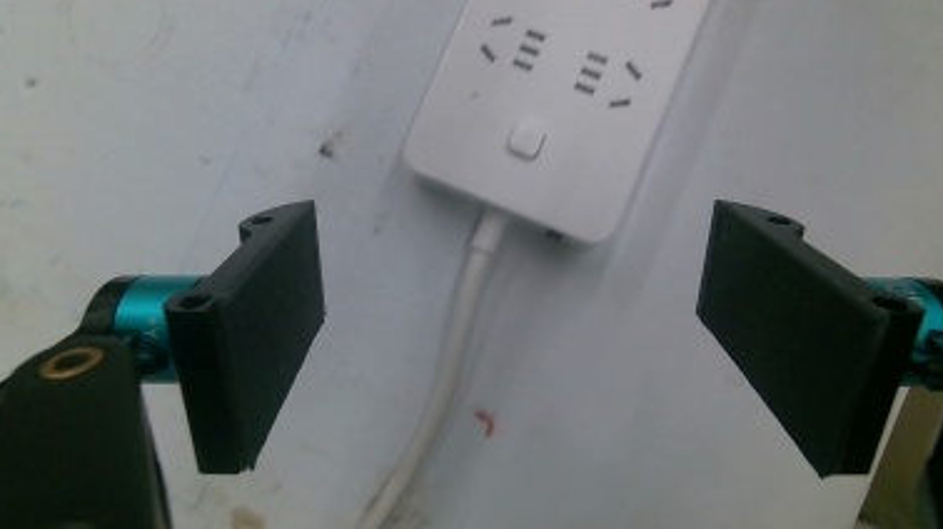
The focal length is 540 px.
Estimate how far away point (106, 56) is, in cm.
26.0
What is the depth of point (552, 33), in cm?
20.8
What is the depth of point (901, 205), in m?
0.217
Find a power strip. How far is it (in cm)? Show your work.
Pixel: (540, 116)
Endpoints: (465, 8), (669, 91)
Size in the image = sqrt((669 - 465)^2 + (91 - 8)^2) = 220 px
Physical size ≈ 8.4 cm
Depth = focal length * physical size / size in the image = 540 * 8.4 / 220 = 20.6 cm
